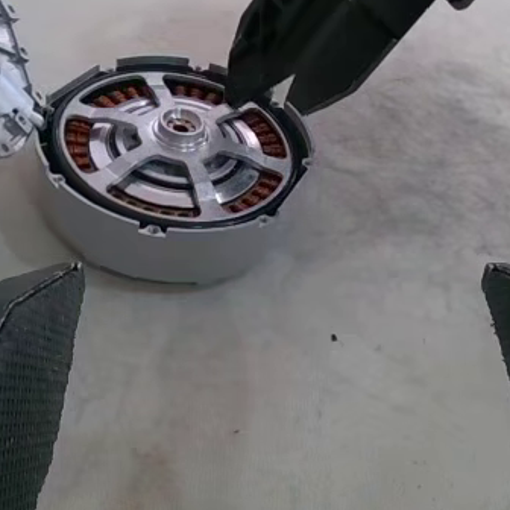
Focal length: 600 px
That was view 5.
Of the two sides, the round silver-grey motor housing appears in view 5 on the left.
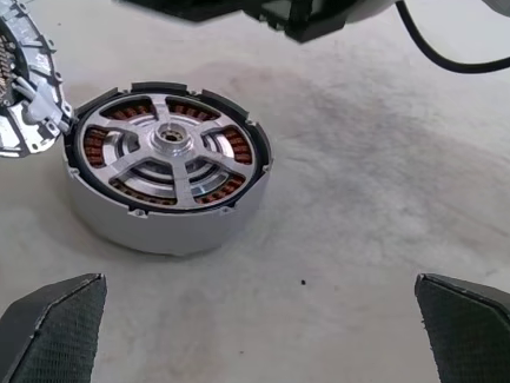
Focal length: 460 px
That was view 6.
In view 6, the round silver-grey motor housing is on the left.
